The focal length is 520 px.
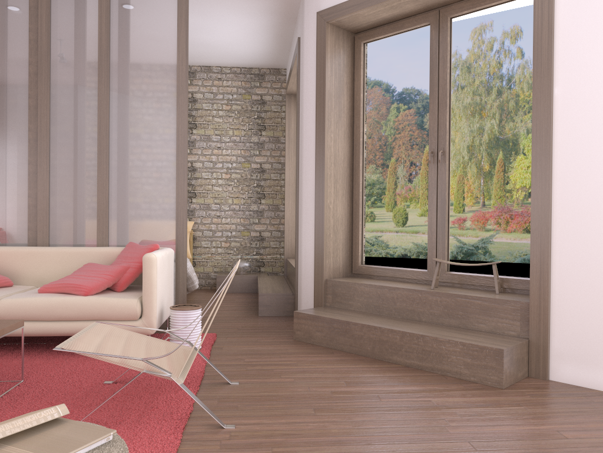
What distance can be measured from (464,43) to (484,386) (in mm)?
2603

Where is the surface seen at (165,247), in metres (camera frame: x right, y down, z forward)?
(-1.19, 0.18, 4.57)

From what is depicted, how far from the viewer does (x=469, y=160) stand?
410 centimetres

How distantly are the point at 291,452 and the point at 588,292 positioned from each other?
6.85 ft

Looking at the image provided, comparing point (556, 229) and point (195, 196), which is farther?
point (195, 196)

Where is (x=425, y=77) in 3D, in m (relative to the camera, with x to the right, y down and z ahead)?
(1.04, -1.25, 4.38)

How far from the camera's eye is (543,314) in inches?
131

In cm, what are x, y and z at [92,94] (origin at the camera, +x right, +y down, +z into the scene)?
(-191, -120, 476)

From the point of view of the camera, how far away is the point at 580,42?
320cm

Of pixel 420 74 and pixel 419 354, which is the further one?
pixel 420 74

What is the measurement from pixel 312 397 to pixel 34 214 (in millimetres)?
3259

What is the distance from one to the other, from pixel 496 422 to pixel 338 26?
356 centimetres

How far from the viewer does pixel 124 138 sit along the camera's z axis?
4742mm

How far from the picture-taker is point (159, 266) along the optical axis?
3.89m

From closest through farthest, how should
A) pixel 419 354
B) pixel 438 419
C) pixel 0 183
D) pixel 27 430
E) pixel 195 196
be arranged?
pixel 27 430
pixel 438 419
pixel 419 354
pixel 0 183
pixel 195 196

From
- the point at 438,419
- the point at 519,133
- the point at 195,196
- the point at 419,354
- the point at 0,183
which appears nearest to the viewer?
the point at 438,419

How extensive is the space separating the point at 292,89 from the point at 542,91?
4161 millimetres

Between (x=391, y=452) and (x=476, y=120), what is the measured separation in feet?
8.93

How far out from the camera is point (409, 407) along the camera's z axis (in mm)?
2798

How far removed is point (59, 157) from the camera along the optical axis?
474cm

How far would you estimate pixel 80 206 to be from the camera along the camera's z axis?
15.6 feet

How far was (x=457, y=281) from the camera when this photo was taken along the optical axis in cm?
415
